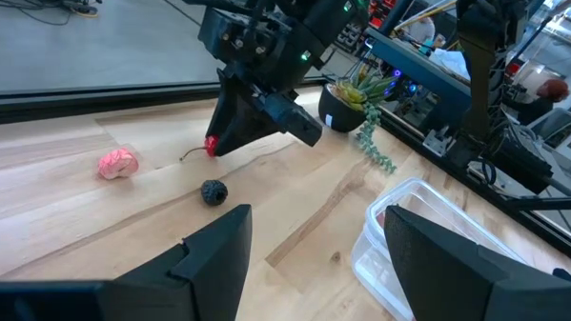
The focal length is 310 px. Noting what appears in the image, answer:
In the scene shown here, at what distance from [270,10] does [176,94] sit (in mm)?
206

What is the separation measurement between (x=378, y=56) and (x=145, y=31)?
2141 millimetres

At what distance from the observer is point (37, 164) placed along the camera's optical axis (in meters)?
0.245

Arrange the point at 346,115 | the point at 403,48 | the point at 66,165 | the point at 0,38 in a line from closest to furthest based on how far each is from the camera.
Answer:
the point at 66,165 → the point at 346,115 → the point at 403,48 → the point at 0,38

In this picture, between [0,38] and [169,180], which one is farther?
[0,38]

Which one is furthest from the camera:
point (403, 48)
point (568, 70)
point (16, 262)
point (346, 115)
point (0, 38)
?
point (568, 70)

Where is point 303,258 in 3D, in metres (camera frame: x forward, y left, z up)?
(0.292, -0.017, -0.093)

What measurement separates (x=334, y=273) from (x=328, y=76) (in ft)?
1.841

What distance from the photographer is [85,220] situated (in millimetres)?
226

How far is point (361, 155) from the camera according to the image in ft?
1.763

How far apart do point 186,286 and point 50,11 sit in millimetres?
2721

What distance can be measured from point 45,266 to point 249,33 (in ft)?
0.693

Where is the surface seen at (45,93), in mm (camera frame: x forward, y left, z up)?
(288, 222, 62)

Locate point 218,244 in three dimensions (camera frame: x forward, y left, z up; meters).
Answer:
(0.074, 0.016, -0.020)

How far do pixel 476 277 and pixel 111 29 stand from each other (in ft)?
8.921

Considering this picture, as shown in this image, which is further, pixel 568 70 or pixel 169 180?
pixel 568 70

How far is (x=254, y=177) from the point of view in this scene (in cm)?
35.6

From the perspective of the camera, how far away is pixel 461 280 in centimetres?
6.5

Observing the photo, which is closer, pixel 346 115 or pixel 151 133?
pixel 151 133

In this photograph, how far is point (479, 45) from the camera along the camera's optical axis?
48.8cm

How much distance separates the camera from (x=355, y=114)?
1.810 ft

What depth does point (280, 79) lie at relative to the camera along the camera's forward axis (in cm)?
27.8

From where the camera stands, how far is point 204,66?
7.998ft
